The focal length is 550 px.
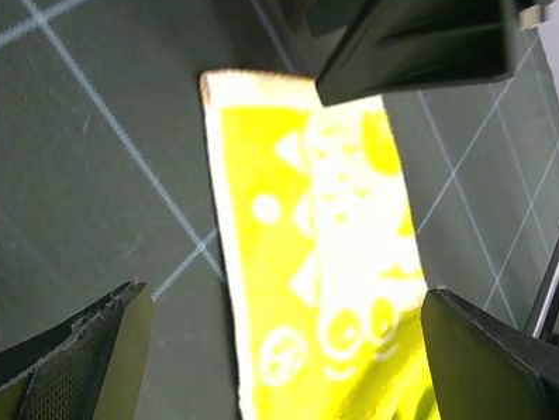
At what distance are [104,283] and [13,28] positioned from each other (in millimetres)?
96

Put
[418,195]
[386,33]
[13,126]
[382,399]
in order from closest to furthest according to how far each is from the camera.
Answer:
[13,126]
[386,33]
[382,399]
[418,195]

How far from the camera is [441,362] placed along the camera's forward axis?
0.129 metres

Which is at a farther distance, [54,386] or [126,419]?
[126,419]

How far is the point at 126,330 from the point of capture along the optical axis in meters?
0.128

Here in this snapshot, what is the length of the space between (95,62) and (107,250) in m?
0.072

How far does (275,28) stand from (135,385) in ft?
0.677

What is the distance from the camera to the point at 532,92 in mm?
531

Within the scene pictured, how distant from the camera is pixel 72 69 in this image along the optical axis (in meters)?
0.210

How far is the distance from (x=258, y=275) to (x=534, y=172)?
37.2cm

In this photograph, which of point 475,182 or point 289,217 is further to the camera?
point 475,182

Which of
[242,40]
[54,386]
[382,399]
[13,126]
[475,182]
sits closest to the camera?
[54,386]

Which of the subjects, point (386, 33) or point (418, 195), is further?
point (418, 195)

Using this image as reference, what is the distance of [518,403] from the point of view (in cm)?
8.5

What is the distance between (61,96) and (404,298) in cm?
22.8

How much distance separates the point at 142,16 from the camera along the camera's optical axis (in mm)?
233

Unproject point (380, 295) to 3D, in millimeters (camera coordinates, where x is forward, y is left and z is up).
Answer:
(324, -60, -50)

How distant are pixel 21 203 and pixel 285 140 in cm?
13.0

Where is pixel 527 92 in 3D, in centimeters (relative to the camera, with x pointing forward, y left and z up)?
(52.2, -23.7, 11.2)

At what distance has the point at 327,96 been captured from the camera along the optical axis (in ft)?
0.787

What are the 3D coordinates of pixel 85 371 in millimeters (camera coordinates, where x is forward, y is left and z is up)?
(103, 36, -30)

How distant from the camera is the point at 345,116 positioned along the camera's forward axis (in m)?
0.308

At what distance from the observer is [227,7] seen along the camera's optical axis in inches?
10.47
